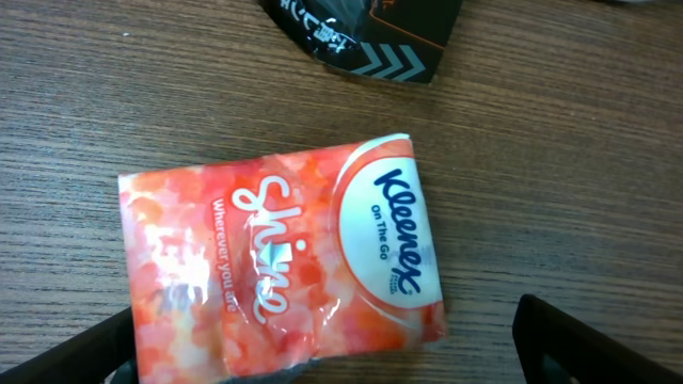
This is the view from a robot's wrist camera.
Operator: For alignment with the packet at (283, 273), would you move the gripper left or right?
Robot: Left.
